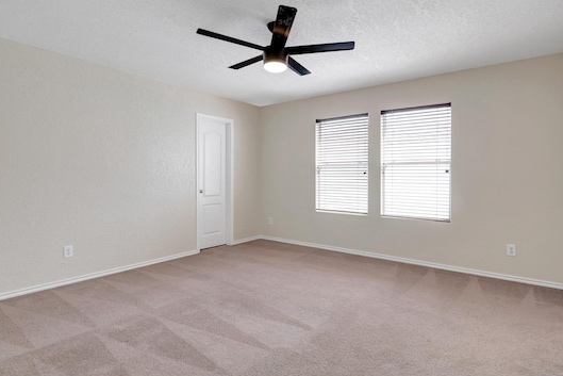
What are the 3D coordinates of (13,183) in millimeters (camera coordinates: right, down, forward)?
(-2647, -46, 3115)

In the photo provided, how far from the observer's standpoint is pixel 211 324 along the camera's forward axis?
8.52ft

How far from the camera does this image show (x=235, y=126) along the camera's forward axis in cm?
552

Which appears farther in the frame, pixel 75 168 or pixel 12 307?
pixel 75 168

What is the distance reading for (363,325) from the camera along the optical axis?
259cm

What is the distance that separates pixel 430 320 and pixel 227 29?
10.0 feet

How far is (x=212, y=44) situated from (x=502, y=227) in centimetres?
379

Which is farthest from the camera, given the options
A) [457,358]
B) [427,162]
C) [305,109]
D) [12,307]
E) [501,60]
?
[305,109]

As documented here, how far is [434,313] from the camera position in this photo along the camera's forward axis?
110 inches

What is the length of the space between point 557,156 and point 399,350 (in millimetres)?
2811

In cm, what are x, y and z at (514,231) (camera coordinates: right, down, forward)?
(265, 49, 359)

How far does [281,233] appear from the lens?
5.76 metres

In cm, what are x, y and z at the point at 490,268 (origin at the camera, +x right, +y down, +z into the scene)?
(246, 95, 375)

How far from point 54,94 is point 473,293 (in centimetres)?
488

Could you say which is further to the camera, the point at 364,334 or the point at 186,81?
the point at 186,81

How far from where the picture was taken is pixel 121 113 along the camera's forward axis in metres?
3.96

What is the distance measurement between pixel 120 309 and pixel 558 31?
4663 mm

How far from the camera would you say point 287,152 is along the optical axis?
561 centimetres

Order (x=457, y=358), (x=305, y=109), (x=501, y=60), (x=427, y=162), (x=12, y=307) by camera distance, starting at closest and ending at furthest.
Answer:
(x=457, y=358) → (x=12, y=307) → (x=501, y=60) → (x=427, y=162) → (x=305, y=109)

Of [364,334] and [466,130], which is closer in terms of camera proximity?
[364,334]

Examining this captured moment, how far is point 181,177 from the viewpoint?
469 centimetres

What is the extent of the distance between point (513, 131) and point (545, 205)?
0.87m

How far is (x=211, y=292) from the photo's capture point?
3305mm
